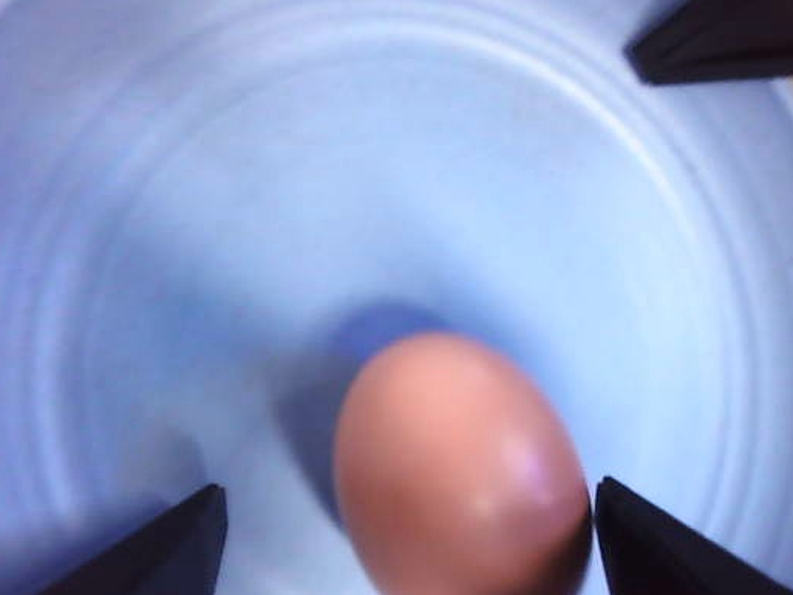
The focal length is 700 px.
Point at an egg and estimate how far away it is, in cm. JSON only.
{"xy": [466, 507], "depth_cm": 11.4}
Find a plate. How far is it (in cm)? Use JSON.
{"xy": [204, 180], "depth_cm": 15.1}
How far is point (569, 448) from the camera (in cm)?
12.9
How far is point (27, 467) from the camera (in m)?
0.13
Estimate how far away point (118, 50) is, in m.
0.14
